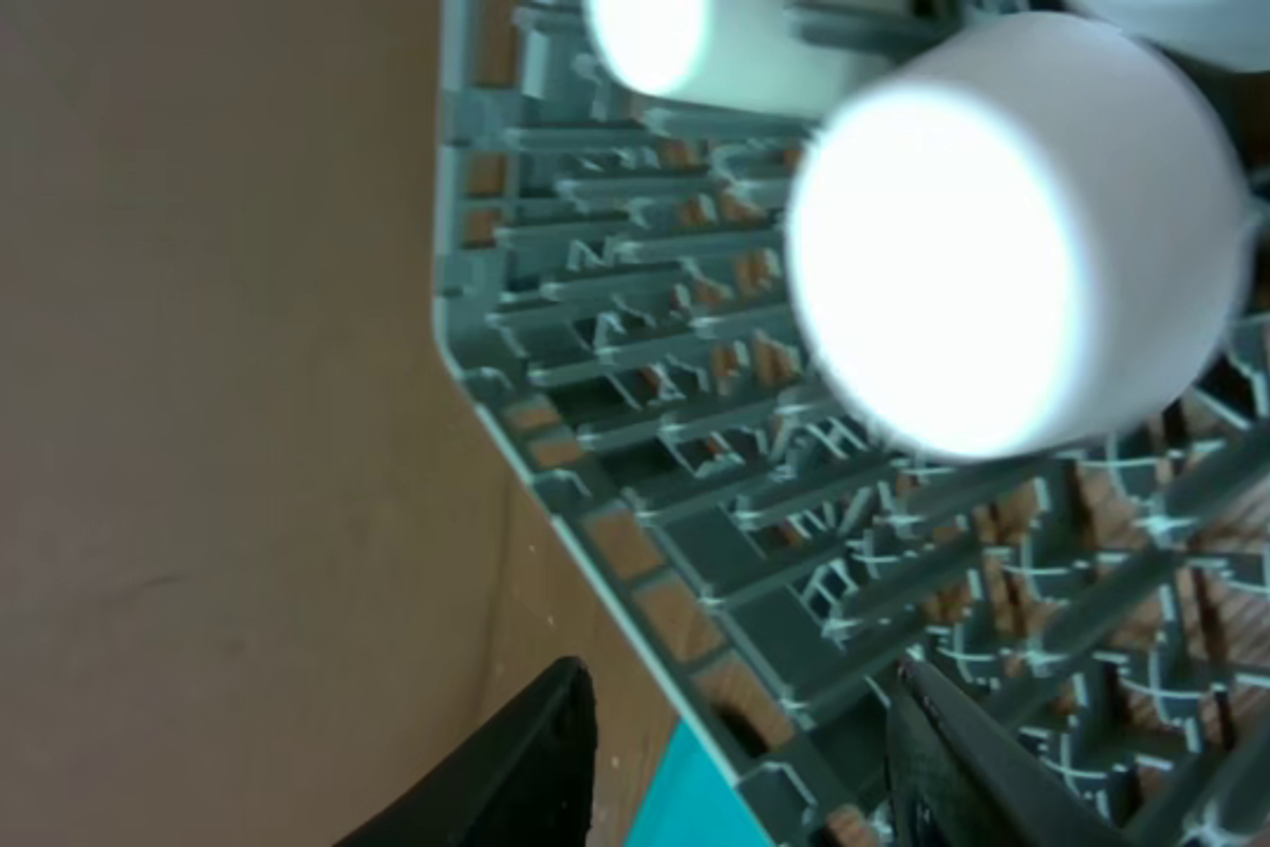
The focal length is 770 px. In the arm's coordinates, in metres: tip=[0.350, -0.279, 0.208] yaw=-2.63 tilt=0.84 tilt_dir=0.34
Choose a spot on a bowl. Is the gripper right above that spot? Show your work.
Bowl: at (1017, 236)
Where the gripper would land: (1239, 410)
Offset right in the image ≈ -0.024 m
Offset up in the image ≈ 0.051 m
Image right, in the arm's axes = (cos(yaw), sin(yaw)) = (cos(-2.63), sin(-2.63)) = (-0.872, -0.490)
Image up, in the arm's axes = (-sin(yaw), cos(yaw)) = (0.490, -0.872)
Move = offset right * image right + offset up * image up = -0.024 * (-0.872, -0.490) + 0.051 * (0.490, -0.872) = (0.046, -0.033) m
Target = tip + move = (0.350, -0.279) + (0.046, -0.033) = (0.396, -0.312) m
Distance to move = sqrt(0.046^2 + (-0.033)^2) = 0.057 m
Lined up (within 0.02 m)? 0.057 >= 0.02, so no
